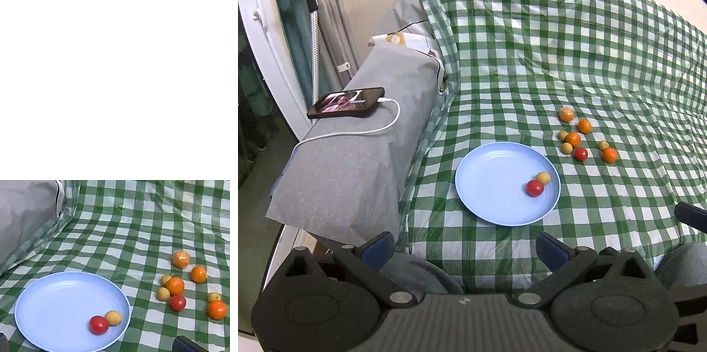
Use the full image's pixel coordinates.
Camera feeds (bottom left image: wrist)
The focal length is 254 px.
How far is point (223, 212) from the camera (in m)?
0.663
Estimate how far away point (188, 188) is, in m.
0.672
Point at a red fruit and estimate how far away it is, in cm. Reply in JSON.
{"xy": [98, 324], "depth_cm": 39.9}
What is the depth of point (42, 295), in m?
0.466
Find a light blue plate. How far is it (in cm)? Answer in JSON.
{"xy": [52, 314], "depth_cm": 43.7}
